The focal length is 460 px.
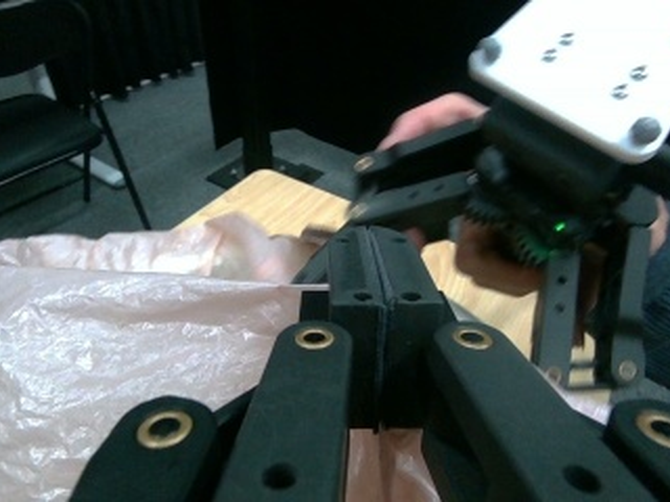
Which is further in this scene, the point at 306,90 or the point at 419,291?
the point at 306,90

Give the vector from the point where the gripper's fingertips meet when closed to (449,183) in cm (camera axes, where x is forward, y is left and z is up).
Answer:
(6.9, -3.8, 2.9)

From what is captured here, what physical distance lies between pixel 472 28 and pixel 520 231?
3.843 feet

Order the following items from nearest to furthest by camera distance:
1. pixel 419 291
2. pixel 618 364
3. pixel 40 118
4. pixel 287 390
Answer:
pixel 287 390 < pixel 419 291 < pixel 618 364 < pixel 40 118

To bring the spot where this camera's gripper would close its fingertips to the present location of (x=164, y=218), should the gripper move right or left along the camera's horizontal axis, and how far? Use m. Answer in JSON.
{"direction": "left", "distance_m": 0.605}

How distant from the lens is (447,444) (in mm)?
72

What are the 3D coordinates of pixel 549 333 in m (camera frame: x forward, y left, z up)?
(0.151, -0.071, -0.027)

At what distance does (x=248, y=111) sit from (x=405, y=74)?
1.922 feet

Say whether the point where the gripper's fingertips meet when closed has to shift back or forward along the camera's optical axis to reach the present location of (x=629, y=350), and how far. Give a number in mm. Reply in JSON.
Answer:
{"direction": "forward", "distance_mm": 33}

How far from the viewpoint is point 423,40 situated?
1246 mm

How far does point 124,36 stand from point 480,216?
2.47m

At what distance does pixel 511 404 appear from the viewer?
5.9 cm

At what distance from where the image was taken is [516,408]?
0.06m

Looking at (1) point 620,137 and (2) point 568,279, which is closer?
(1) point 620,137

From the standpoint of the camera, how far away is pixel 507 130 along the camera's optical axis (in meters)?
0.14

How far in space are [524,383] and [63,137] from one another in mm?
1354

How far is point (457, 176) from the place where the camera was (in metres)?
0.18

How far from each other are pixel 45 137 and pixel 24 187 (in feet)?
2.04

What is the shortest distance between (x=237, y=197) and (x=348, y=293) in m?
0.68

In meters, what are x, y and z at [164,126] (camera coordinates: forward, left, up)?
(2.057, 0.780, 0.570)

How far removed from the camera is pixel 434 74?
128.6 cm

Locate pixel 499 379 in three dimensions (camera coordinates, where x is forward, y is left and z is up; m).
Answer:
(0.064, -0.023, -0.018)

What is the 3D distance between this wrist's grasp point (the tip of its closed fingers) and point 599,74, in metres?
0.08

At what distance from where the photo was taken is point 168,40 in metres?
2.35

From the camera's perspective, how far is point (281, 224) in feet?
2.27

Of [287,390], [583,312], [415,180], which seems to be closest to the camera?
[287,390]
